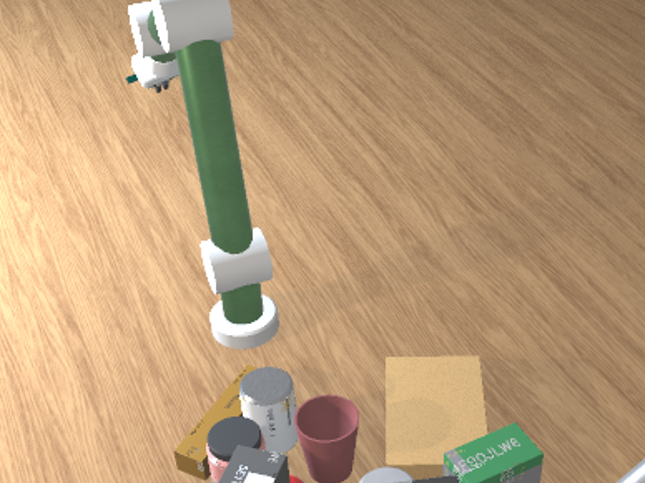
Question: Estimate how far from the lens the can @ x=271, y=405 is. Answer in meters. Digits only.
Answer: 1.39

Question: Please identify which of the surface at x=349, y=73 and the box @ x=433, y=410 is nearest the camera.
Answer: box @ x=433, y=410

Question: What's the z-distance of the surface at x=182, y=224 from the camera, in meters? Digits only.
Answer: 1.91

Question: Depth of the surface at x=329, y=27 from the viewer, in meters? Digits only.
Answer: 2.54

Question: Check the photo: how much farther is the surface at x=263, y=19 than the surface at x=236, y=258, in meters? Digits only.
Answer: 1.05

